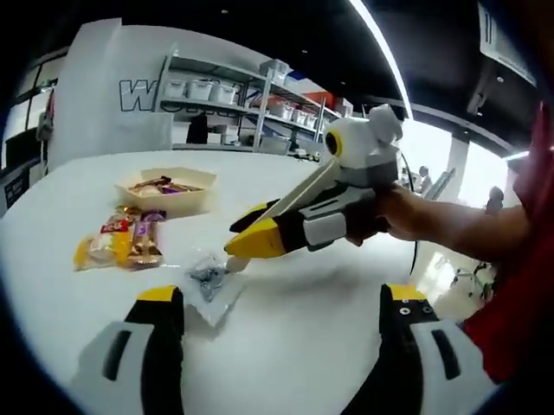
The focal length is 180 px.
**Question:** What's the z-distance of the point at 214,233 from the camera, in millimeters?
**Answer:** I'd say 225 mm.

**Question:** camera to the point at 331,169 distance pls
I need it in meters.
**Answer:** It's 0.168 m away.

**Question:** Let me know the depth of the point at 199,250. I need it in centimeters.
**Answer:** Roughly 18.7 cm.

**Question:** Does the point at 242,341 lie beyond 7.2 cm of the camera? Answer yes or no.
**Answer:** Yes.

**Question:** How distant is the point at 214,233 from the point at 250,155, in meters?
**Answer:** I get 1.036 m.

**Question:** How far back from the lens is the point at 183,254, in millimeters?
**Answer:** 172 mm, roughly.

